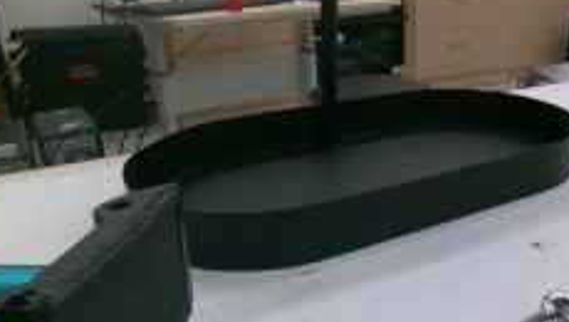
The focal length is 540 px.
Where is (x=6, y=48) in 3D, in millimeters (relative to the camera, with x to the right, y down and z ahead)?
(-1250, -509, 2698)

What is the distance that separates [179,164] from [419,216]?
0.534 feet

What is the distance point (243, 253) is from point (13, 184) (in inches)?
8.24

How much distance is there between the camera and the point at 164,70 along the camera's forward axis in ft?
5.858

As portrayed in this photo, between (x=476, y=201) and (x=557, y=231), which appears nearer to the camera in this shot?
(x=557, y=231)

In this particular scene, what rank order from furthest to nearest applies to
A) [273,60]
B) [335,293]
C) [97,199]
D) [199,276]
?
[273,60] → [97,199] → [199,276] → [335,293]

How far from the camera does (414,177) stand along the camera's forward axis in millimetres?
341

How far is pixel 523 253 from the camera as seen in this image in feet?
0.797

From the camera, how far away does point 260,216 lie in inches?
9.46

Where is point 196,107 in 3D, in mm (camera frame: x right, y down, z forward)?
(-293, -181, 1936)

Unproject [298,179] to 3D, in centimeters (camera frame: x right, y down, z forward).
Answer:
(1.0, 1.2, 35.0)

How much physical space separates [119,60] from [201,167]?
2.437 meters

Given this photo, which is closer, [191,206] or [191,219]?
[191,219]

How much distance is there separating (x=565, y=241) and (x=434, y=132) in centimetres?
18.1

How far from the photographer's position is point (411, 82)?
1386 mm

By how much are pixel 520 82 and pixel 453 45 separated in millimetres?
591

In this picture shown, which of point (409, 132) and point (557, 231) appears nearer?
point (557, 231)

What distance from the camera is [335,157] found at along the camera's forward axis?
0.384 metres

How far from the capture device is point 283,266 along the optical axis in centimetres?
25.1

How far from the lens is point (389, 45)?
302.3cm

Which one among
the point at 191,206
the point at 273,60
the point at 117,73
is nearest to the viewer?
the point at 191,206

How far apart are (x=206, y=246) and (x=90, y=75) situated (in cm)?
257.5

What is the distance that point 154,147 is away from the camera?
339 millimetres
